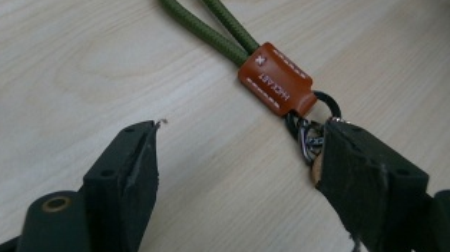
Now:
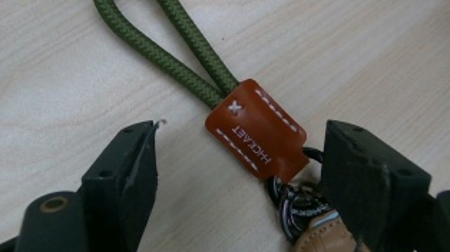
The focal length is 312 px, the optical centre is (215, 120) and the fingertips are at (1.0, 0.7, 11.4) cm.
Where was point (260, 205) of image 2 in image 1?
[281, 139]
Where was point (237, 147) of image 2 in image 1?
[263, 91]
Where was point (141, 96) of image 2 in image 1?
[188, 57]
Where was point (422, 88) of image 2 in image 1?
[388, 61]
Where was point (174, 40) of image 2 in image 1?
[211, 20]
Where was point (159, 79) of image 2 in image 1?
[201, 46]
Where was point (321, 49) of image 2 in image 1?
[313, 32]
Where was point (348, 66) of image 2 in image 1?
[334, 45]
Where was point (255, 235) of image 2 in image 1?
[278, 164]
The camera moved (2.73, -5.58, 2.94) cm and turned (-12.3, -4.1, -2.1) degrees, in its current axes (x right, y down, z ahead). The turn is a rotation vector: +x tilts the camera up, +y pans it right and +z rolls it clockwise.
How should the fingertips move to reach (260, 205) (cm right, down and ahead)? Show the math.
In image 1: (281, 139)
Lens distortion: small
Corrected for the turn = (281, 139) rotated by (12.3, 4.1, 2.1) degrees = (306, 74)
Shift in y = 74 - 205 = -131 px
Pixels from centre = 74 - 120 = -46 px
Depth = (focal length × move down - pixels from centre × move ahead) / shift = (312 × (-5.58) - (-46) × 2.94) / (-131) = (-1740.96 - (-135.24)) / (-131) = -1605.72 / (-131) = 12.3 cm
Right of the camera = (x - centre x) × depth / focal length = (260 - 215) × 12.3 / 312 = 1.8 cm
Down from the camera = (y - centre y) × depth / focal length = (205 - 120) × 12.3 / 312 = 3.4 cm
Offset = (right, down, depth) - fingertips = (1.8, 3.4, 12.3) - (1.0, 0.7, 11.4) = (0.8, 2.7, 0.9) cm
Between the fingers? no
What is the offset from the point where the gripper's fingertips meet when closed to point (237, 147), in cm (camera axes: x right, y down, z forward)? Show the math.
In image 1: (263, 91)
Lens distortion: small
Corrected for the turn = (263, 91) rotated by (12.3, 4.1, 2.1) degrees = (291, 22)
Shift in y = 22 - 147 = -125 px
Pixels from centre = 22 - 120 = -98 px
Depth = (focal length × move down - pixels from centre × move ahead) / shift = (312 × (-5.58) - (-98) × 2.94) / (-125) = (-1740.96 - (-288.12)) / (-125) = -1452.84 / (-125) = 11.6 cm
Right of the camera = (x - centre x) × depth / focal length = (237 - 215) × 11.6 / 312 = 0.8 cm
Down from the camera = (y - centre y) × depth / focal length = (147 - 120) × 11.6 / 312 = 1.0 cm
Offset = (right, down, depth) - fingertips = (0.8, 1.0, 11.6) - (1.0, 0.7, 11.4) = (-0.2, 0.3, 0.2) cm
Between the fingers? yes
